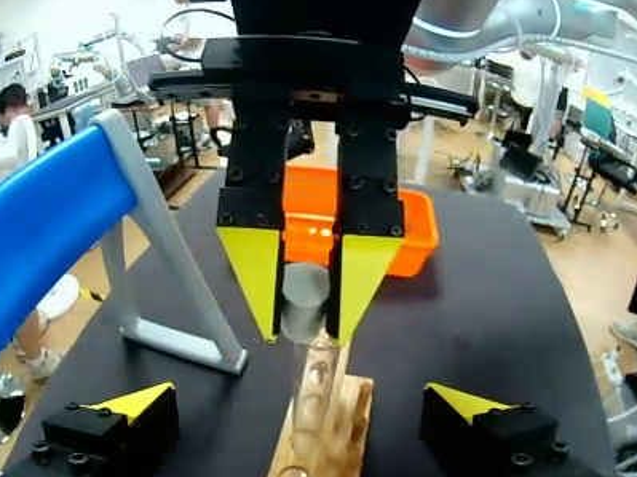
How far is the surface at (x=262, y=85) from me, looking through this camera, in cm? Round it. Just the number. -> 15
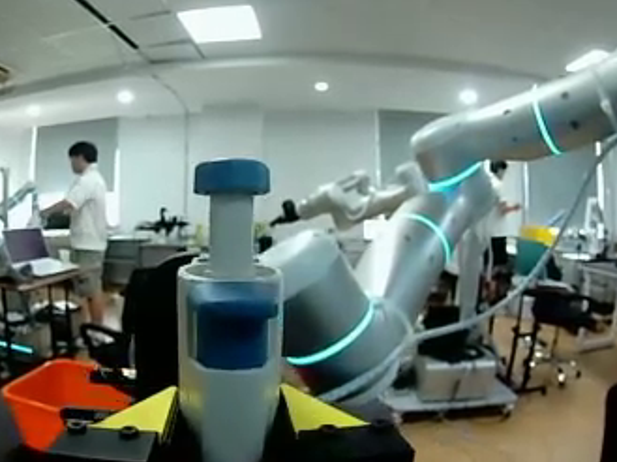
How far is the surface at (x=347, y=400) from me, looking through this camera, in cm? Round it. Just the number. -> 35
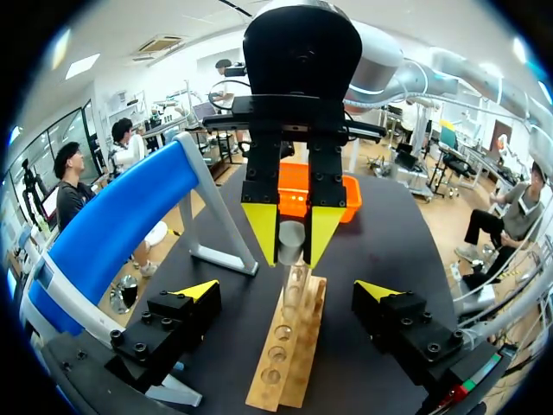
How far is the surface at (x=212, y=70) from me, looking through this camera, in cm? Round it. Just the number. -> 401
